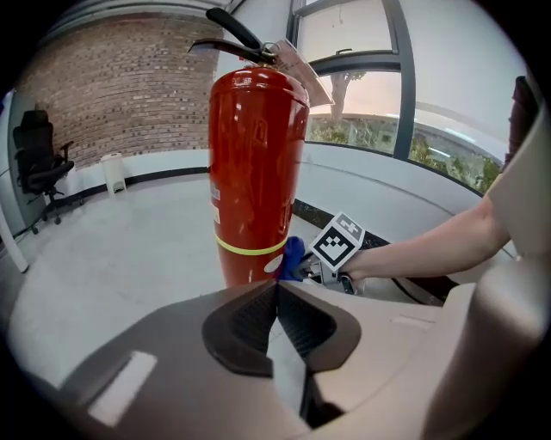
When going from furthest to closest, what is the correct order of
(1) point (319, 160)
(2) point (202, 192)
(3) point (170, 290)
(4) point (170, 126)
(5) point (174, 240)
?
1. (4) point (170, 126)
2. (2) point (202, 192)
3. (1) point (319, 160)
4. (5) point (174, 240)
5. (3) point (170, 290)

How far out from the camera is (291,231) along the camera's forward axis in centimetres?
58.7

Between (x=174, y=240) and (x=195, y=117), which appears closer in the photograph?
(x=174, y=240)

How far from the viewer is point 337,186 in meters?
0.521

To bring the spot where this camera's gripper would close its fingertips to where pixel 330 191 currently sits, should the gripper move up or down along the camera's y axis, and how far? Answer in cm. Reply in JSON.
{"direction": "up", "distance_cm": 17.1}

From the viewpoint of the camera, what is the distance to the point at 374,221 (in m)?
0.432

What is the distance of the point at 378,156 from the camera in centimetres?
36.8

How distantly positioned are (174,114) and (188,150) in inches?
20.93

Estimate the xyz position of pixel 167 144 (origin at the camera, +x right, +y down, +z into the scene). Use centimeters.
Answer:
(-139.6, -95.1, 127.1)

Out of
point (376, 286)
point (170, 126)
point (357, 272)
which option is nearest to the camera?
point (357, 272)

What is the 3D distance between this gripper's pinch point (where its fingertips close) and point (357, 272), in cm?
18.6

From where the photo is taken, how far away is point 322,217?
0.609 metres

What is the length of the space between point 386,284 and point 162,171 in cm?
226.4

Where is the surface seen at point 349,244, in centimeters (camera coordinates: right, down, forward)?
(12.0, 4.3, 18.8)

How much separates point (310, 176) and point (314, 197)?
10.4 centimetres

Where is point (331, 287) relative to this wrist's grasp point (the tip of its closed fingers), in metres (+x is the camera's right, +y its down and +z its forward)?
(0.108, 0.090, 0.122)

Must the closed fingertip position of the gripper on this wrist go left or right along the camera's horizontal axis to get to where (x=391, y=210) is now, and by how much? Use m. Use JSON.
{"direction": "right", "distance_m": 0.414}

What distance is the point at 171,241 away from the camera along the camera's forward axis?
42.1cm

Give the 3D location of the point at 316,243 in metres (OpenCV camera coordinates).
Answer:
(0.073, 0.046, 0.218)

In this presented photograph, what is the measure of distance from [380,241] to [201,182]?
4.905 feet

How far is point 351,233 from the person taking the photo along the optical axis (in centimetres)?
19.5

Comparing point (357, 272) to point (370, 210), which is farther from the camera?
point (370, 210)

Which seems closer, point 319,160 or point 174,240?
point 174,240

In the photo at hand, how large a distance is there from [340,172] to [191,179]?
153.2 centimetres

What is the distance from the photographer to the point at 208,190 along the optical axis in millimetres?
1013

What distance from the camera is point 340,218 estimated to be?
8.52 inches

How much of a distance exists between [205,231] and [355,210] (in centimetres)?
63.3
